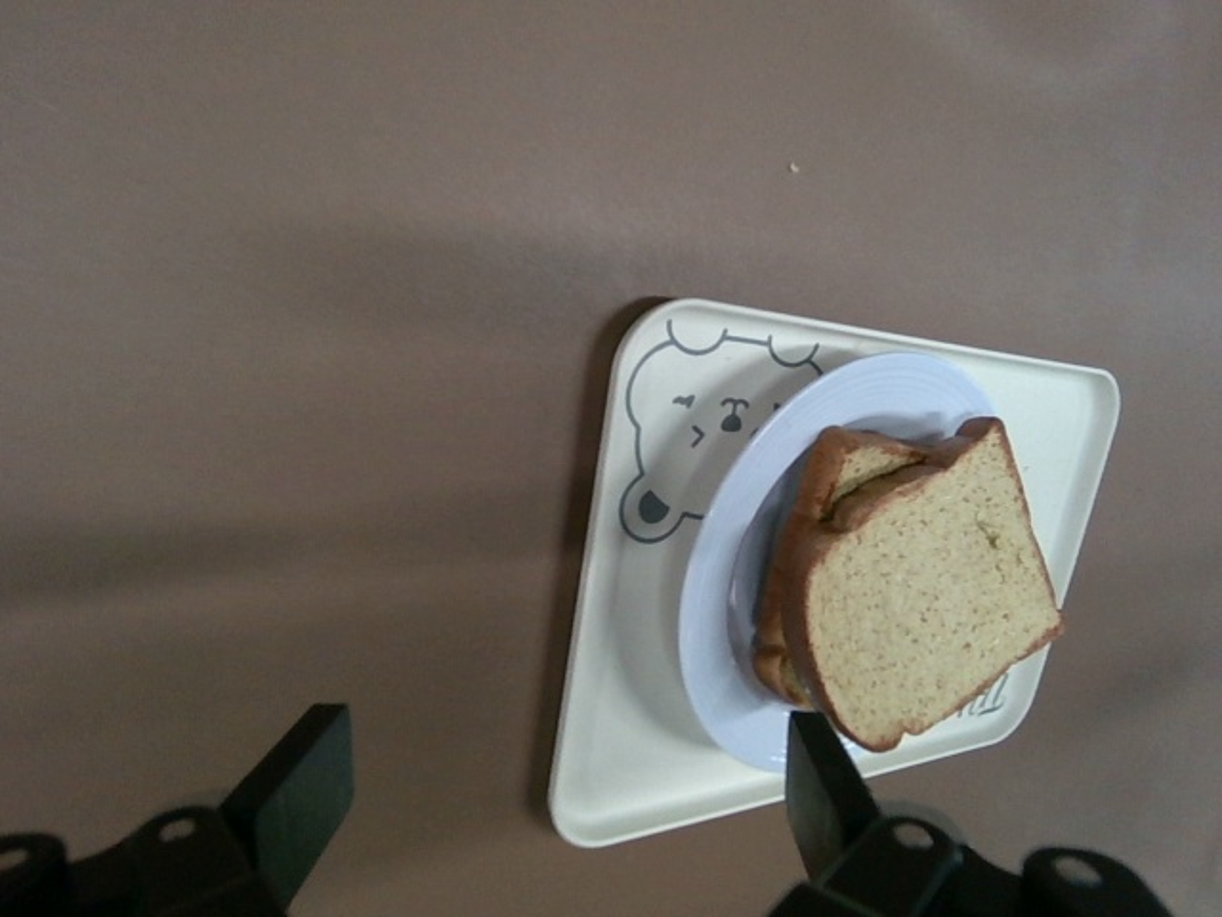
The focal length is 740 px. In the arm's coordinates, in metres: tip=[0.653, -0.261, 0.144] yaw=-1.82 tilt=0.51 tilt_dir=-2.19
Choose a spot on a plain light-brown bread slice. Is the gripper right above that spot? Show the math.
Plain light-brown bread slice: at (919, 591)
Where the gripper would land: (414, 540)
Gap right in the picture ≈ 0.201 m
Gap up in the picture ≈ -0.039 m
Picture right, in the arm's axes = (cos(yaw), sin(yaw)) = (cos(-1.82), sin(-1.82)) = (-0.247, -0.969)
Picture up, in the arm's axes = (-sin(yaw), cos(yaw)) = (0.969, -0.247)
Move = gap right · picture right + gap up · picture up = 0.201 · (-0.247, -0.969) + (-0.039) · (0.969, -0.247) = (-0.087, -0.185) m
Goal = tip + move = (0.653, -0.261) + (-0.087, -0.185) = (0.566, -0.446) m
Length of the move = √((-0.087)² + (-0.185)²) = 0.204 m
Lined up (within 0.02 m)? 0.204 ≥ 0.02, so no
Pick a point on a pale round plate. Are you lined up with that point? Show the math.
Pale round plate: at (913, 396)
Where the gripper would land: (414, 540)
Gap right in the picture ≈ 0.232 m
Gap up in the picture ≈ 0.041 m
Picture right, in the arm's axes = (cos(yaw), sin(yaw)) = (cos(-1.82), sin(-1.82)) = (-0.247, -0.969)
Picture up, in the arm's axes = (-sin(yaw), cos(yaw)) = (0.969, -0.247)
Move = gap right · picture right + gap up · picture up = 0.232 · (-0.247, -0.969) + 0.041 · (0.969, -0.247) = (-0.018, -0.235) m
Goal = tip + move = (0.653, -0.261) + (-0.018, -0.235) = (0.635, -0.496) m
Length of the move = √((-0.018)² + (-0.235)²) = 0.236 m
Lined up (within 0.02 m)? 0.236 ≥ 0.02, so no
